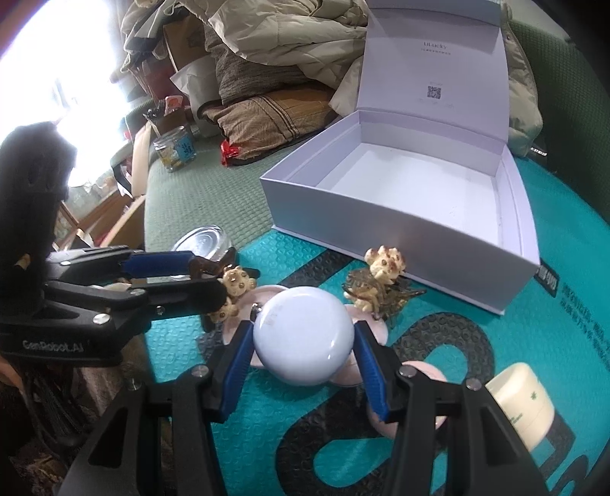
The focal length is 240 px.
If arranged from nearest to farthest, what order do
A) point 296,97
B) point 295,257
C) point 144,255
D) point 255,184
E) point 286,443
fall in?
1. point 286,443
2. point 144,255
3. point 295,257
4. point 255,184
5. point 296,97

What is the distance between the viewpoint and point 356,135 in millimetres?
297

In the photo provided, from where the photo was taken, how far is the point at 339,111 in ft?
1.04

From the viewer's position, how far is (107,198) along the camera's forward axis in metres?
1.49

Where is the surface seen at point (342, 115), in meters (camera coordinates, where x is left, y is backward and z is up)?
(-0.064, -0.324, 0.241)

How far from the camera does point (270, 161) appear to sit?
34.5cm

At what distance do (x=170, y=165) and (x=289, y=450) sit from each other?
1.717ft

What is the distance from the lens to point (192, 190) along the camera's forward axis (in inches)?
13.33

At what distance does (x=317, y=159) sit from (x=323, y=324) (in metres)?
0.20

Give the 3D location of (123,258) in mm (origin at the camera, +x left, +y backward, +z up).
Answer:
(129, -133, 4)

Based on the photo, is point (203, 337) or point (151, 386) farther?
point (203, 337)

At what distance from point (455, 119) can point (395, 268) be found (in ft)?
0.82

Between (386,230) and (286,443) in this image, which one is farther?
(386,230)

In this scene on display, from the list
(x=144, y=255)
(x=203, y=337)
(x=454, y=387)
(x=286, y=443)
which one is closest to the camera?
(x=454, y=387)

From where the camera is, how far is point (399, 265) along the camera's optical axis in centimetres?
13.6

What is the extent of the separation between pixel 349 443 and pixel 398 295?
9.6 cm

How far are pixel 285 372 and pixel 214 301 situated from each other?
55mm

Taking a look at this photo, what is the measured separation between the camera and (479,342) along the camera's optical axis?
12.6 centimetres

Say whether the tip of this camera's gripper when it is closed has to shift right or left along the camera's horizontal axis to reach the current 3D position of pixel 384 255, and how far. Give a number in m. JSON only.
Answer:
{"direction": "right", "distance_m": 0.047}

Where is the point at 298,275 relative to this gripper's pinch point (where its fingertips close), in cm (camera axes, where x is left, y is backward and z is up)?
(0.5, -6.1, 2.7)

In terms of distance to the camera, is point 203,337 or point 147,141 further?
point 147,141

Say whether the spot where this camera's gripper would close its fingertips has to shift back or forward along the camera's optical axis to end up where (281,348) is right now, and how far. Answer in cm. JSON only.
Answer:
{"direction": "back", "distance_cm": 3.1}

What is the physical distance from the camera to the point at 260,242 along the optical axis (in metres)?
0.23

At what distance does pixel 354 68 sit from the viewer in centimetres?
27.3

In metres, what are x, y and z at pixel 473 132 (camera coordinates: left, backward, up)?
(-0.219, -0.205, 0.169)

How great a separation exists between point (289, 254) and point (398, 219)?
101 millimetres

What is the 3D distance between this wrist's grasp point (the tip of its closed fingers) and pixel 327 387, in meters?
0.04
